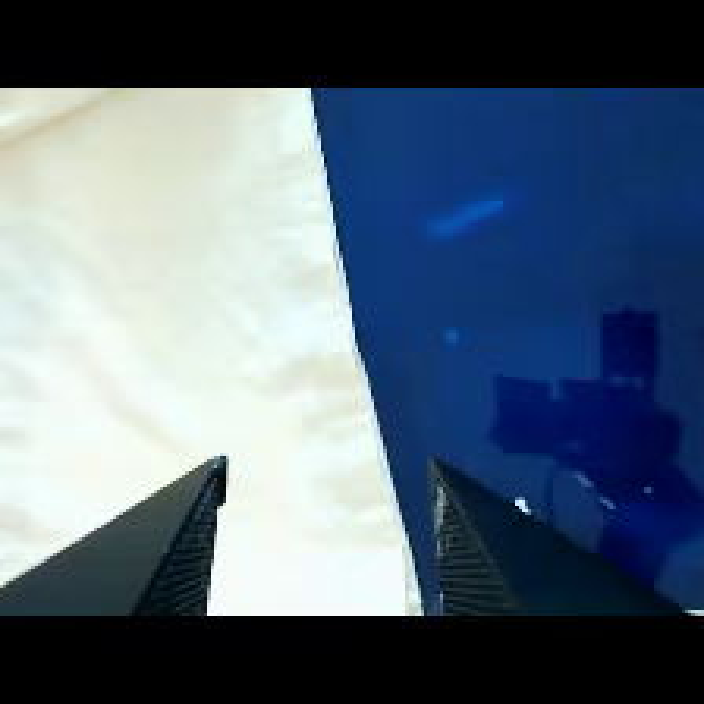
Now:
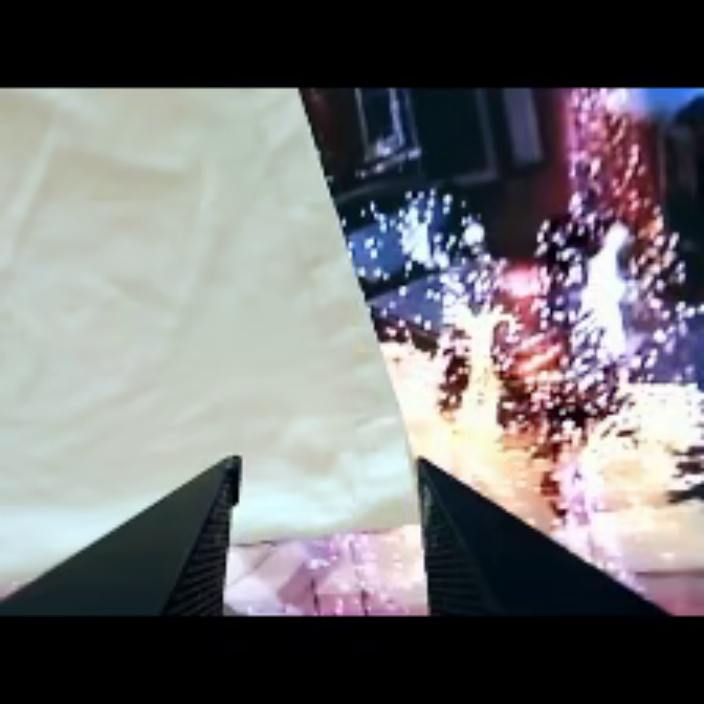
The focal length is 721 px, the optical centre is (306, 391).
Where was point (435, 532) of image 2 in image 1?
on the gripper
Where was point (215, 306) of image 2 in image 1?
[314, 376]
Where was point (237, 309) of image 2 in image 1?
[335, 380]
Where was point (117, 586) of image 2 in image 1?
on the gripper
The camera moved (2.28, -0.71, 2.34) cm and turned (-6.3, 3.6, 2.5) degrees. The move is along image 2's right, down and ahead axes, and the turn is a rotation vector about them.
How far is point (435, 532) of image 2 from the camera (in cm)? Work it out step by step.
Same point in image 1: it moves with the camera, so can't triangulate
Estimated depth: about 14.0 cm
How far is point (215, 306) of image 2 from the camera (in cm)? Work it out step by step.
Same point in image 1: (314, 376)
Lens distortion: small
Without the rotation = (314, 376) rotated by (6.3, -3.6, -2.5) degrees = (266, 297)
Disparity in x = 266 - 215 = 51 px
Pixels from centre = 266 - 306 = -40 px
Depth = (focal length * move right - pixels from centre * move ahead) / disparity = (721 * 2.28 - (-40) * 2.34) / 51 = (1643.88 - (-93.6)) / 51 = 1737.48 / 51 = 34.1 cm
